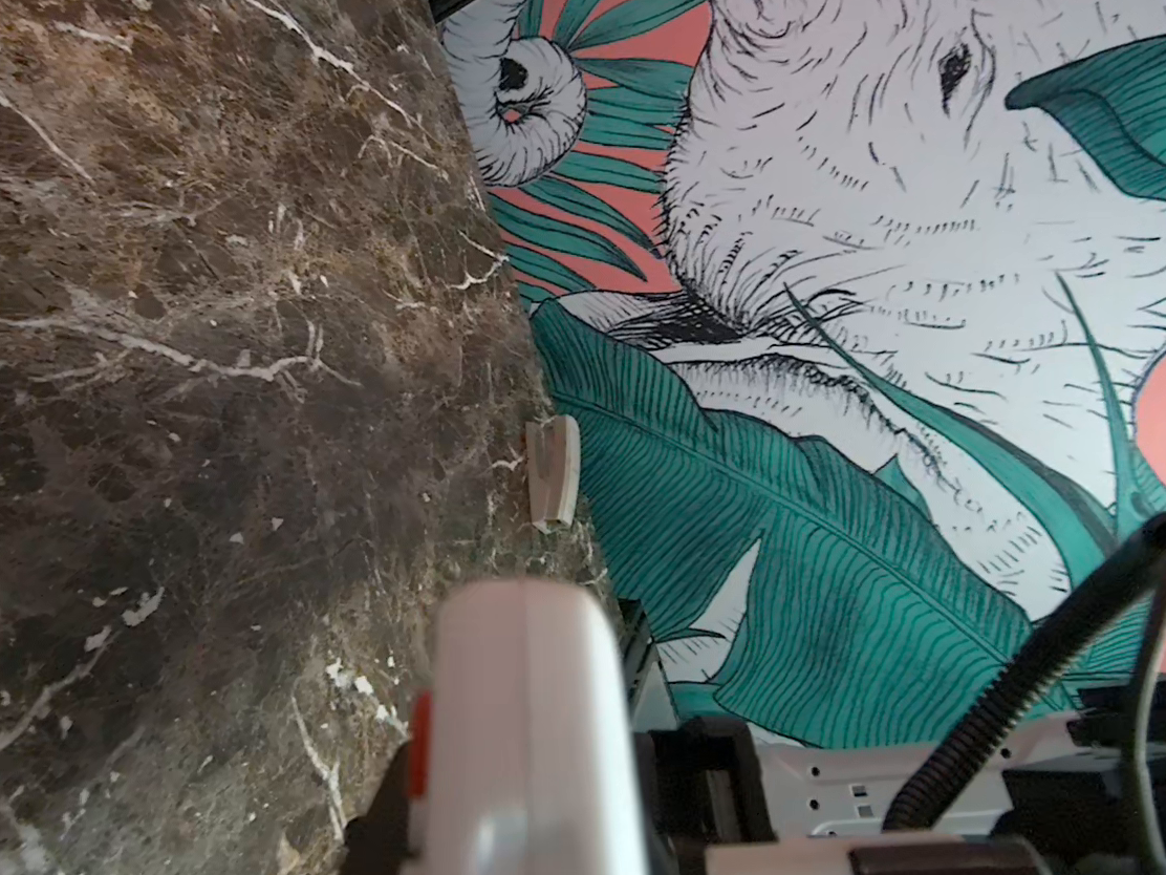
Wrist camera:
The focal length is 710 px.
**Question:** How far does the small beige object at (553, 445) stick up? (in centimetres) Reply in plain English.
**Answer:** It's 4.3 centimetres tall.

